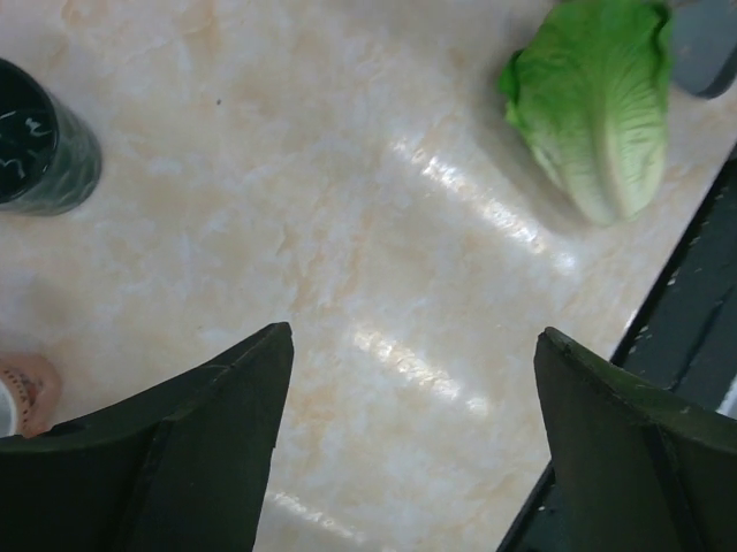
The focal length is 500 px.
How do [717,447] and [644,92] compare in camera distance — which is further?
[644,92]

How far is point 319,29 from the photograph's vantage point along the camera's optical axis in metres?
0.410

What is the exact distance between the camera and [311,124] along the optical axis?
1.344 feet

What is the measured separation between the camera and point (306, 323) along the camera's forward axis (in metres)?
0.410

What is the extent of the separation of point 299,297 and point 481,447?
0.679 ft

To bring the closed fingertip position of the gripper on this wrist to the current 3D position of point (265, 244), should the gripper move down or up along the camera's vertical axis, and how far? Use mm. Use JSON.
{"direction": "up", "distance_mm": 45}

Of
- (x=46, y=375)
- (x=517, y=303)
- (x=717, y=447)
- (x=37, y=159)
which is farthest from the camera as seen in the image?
(x=517, y=303)

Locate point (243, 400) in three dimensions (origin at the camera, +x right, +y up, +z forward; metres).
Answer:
(-0.027, -0.027, 0.110)

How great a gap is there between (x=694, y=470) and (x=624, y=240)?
44.0 cm

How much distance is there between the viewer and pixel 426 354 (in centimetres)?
42.5

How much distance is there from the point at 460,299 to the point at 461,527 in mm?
201

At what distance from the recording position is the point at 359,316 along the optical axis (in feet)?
1.366

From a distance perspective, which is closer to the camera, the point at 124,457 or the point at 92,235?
the point at 124,457

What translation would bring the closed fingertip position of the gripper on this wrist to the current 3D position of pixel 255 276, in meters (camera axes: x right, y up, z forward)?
(-0.102, 0.019, 0.256)

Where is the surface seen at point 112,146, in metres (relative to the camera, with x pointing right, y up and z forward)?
(-0.192, 0.098, 0.389)

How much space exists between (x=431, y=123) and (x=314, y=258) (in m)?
0.152

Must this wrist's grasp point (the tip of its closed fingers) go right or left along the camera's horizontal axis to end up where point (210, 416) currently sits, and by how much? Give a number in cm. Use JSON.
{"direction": "left", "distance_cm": 4.1}

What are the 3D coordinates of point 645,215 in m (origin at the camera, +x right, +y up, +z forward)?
(0.265, 0.058, 0.454)

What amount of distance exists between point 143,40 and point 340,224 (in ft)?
0.668

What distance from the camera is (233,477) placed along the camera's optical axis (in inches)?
4.13

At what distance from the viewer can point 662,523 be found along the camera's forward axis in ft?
0.231

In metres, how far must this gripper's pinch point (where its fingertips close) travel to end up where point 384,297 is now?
0.271

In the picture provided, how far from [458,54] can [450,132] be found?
69mm

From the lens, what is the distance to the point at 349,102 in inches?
16.29

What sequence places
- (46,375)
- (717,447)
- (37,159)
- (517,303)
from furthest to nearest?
(517,303)
(37,159)
(46,375)
(717,447)

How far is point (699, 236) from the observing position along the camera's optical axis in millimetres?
458
